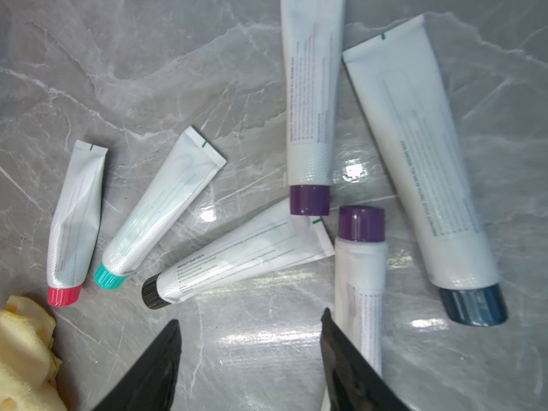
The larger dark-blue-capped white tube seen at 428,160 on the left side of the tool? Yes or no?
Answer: No
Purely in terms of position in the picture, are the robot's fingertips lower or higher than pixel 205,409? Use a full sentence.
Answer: In the picture, the robot's fingertips appear higher than pixel 205,409.
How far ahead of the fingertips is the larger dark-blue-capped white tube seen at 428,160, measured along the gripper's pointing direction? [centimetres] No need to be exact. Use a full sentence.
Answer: The forward distance from the fingertips along the tool axis to the larger dark-blue-capped white tube seen at 428,160 is 6 cm.
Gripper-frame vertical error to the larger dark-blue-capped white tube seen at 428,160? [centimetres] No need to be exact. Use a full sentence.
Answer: The up/down offset of the larger dark-blue-capped white tube seen at 428,160 from the tool axis, in the tool frame, is 5 cm up.
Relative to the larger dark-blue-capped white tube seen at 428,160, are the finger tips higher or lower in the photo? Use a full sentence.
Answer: The finger tips are lower in the photo.
